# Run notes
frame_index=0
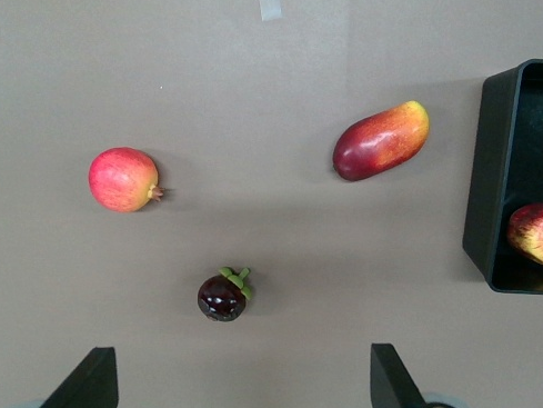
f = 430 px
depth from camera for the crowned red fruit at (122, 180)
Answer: It's roughly 0.481m from the lens.
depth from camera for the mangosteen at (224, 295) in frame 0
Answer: 0.521m or so.
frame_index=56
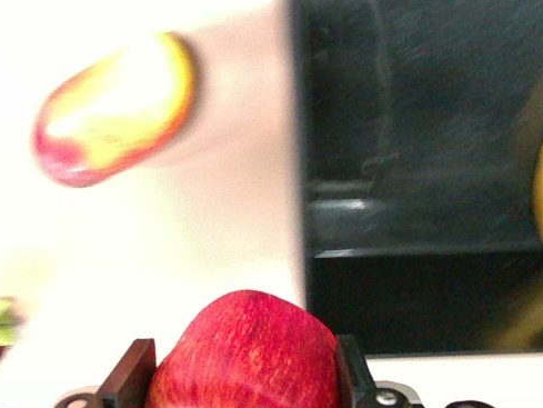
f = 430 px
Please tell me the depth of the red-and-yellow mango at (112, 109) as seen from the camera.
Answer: The depth is 0.243m.
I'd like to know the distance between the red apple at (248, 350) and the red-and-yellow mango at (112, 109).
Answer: Looks like 0.167m.
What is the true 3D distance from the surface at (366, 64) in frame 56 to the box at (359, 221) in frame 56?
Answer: Around 0.124m.
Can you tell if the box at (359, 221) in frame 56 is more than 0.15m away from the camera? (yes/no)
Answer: yes
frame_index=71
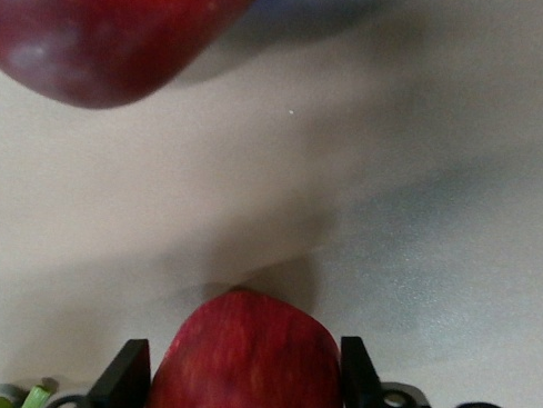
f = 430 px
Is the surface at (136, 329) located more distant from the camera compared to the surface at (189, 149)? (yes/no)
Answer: yes
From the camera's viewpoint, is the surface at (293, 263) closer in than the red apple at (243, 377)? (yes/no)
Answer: no
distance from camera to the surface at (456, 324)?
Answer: Close to 0.177m.
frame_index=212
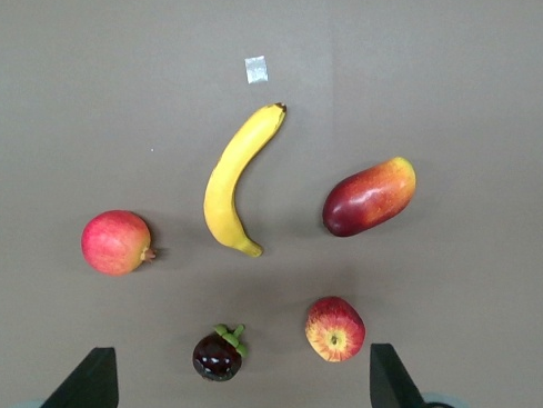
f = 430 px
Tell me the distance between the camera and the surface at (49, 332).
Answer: I'd estimate 0.583m.
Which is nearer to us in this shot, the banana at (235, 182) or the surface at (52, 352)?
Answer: I'd say the banana at (235, 182).
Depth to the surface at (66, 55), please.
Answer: Roughly 0.517m.
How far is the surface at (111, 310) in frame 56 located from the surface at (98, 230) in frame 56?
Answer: It comes to 0.092m.
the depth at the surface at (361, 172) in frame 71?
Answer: It's about 0.142m away.
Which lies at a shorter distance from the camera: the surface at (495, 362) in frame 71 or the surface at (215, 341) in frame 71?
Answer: Looks like the surface at (215, 341) in frame 71.
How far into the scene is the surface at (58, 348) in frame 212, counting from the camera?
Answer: Its depth is about 0.587m.
